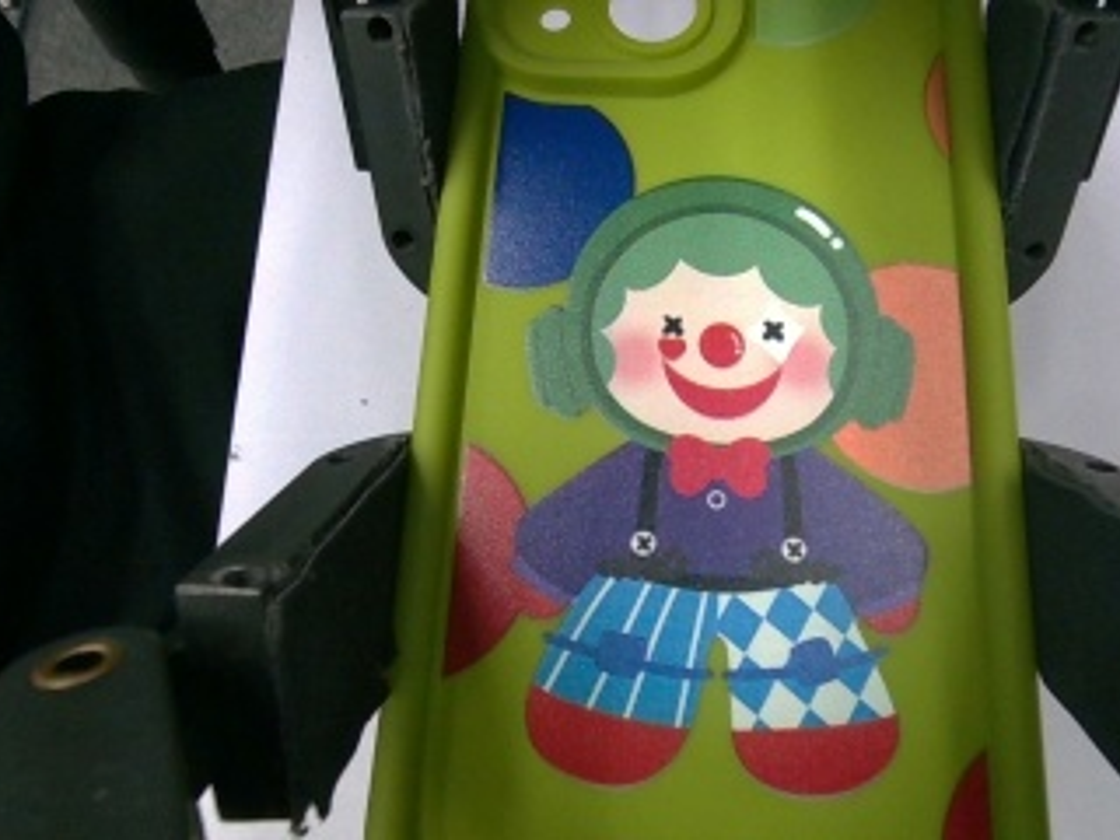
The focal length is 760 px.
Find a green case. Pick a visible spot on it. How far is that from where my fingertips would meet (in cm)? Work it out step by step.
Where the fingertips would meet: pixel (689, 464), depth ≈ 11.2 cm
Green case: pixel (715, 624), depth ≈ 7.5 cm
Forward = object depth - fingertip depth = 7.5 - 11.2 = -3.7 cm
Right of the fingertips ≈ 0.0 cm
Down from the fingertips ≈ 1.4 cm
Total distance = sqrt(forward^2 + right^2 + down^2) = sqrt((-3.7)^2 + 0.0^2 + 1.4^2) = 4.0 cm
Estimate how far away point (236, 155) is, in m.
0.315
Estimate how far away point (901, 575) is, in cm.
7.7
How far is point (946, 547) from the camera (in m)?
0.077
